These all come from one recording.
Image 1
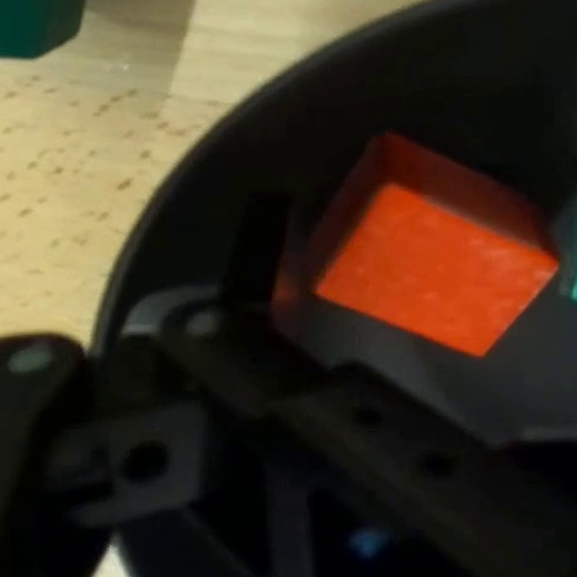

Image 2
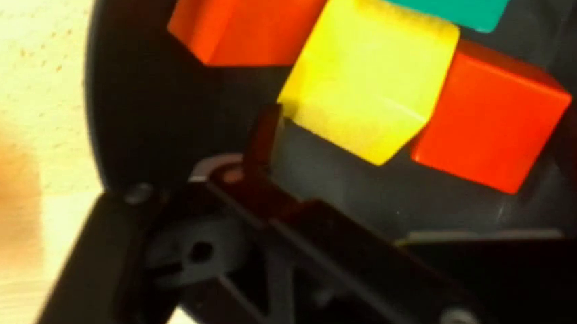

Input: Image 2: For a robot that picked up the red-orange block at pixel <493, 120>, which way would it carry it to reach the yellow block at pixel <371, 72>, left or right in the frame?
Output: Left.
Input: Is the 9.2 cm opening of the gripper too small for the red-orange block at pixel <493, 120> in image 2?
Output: No.
